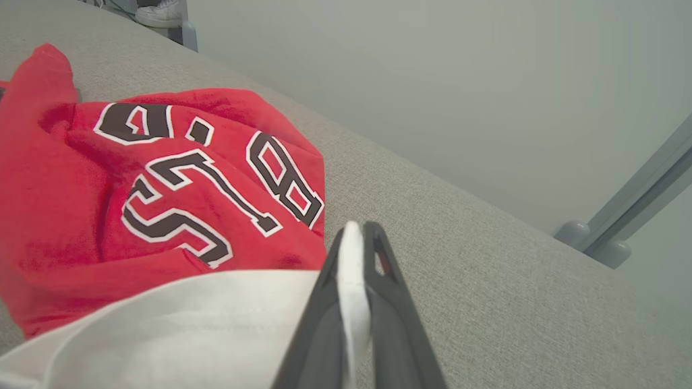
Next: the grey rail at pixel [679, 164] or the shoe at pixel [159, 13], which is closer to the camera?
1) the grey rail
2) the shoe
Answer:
1
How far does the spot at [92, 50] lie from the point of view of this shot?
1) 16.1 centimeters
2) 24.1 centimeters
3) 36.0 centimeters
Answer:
3
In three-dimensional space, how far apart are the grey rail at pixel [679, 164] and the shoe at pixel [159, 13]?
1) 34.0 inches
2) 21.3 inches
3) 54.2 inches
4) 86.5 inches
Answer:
3
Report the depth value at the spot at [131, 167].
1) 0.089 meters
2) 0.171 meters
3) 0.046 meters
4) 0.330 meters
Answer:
2
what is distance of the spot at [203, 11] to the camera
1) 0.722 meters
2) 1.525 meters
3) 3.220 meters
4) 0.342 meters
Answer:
1
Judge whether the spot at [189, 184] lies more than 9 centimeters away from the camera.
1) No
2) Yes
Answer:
2
